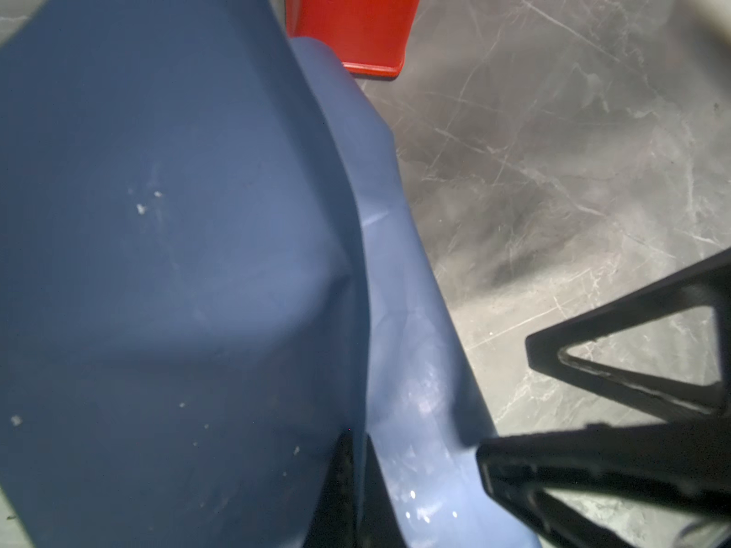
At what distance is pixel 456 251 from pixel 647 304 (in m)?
0.089

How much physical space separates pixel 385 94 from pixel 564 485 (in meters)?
0.176

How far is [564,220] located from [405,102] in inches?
4.90

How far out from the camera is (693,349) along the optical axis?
0.232m

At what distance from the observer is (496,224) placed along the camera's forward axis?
19.2 centimetres

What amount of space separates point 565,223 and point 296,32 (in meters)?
0.187

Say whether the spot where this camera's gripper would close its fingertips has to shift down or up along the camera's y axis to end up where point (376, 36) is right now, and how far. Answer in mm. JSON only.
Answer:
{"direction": "up", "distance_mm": 153}

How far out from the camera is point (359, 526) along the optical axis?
0.063 meters

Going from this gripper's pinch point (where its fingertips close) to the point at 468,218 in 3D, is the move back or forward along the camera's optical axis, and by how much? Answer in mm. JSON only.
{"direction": "forward", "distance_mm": 93}

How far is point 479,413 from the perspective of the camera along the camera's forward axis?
0.103 m

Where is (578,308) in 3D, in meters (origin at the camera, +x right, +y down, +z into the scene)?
(0.141, 0.021, 0.207)

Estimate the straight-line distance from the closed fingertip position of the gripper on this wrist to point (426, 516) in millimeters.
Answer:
32

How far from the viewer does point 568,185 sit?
204 mm

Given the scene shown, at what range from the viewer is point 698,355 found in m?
0.233

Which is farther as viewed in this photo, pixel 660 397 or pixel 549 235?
pixel 549 235

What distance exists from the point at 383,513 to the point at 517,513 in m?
0.047

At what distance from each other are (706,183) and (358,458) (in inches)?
12.26

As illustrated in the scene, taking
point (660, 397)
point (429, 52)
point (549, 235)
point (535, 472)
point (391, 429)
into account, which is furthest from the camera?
point (549, 235)

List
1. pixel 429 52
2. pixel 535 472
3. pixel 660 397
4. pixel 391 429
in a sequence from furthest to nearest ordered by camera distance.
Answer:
pixel 429 52, pixel 660 397, pixel 391 429, pixel 535 472

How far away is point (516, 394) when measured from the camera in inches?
7.76

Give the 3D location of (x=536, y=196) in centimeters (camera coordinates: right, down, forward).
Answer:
(10.8, -4.6, 19.8)

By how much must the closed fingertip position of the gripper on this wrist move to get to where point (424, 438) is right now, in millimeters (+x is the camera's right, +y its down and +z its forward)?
(23, -1, 6)

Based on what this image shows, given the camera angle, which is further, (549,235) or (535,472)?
(549,235)

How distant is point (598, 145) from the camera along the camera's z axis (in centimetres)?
20.9

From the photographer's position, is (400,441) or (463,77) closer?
(400,441)

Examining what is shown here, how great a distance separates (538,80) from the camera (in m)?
0.197

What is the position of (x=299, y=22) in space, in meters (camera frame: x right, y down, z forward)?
(-0.027, -0.095, 0.124)
